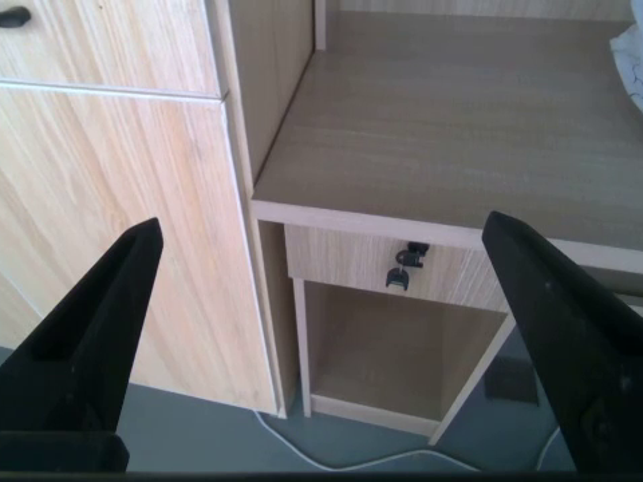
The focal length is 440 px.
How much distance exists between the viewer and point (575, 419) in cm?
9.5

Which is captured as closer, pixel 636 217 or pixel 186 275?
pixel 636 217

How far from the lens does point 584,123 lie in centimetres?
52.3

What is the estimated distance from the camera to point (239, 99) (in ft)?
1.211

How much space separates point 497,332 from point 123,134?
0.503 m

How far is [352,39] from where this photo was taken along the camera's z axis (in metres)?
0.646

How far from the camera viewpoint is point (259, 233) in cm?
48.1

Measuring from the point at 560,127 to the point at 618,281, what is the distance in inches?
7.04

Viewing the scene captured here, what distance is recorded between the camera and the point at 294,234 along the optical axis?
18.64 inches

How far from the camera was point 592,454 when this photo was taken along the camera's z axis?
0.295 ft

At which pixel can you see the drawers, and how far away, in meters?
[27,121], 0.398 meters

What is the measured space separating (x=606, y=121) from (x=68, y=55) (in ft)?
1.821

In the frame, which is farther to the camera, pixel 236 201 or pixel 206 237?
pixel 206 237

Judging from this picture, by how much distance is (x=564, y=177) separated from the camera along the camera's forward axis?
18.24 inches

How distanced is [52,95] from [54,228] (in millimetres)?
210

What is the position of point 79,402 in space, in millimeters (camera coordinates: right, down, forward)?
(-45, 30, 78)

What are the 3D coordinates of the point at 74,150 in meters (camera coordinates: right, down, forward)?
(-0.246, -0.090, 0.418)

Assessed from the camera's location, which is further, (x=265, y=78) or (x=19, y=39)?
(x=265, y=78)
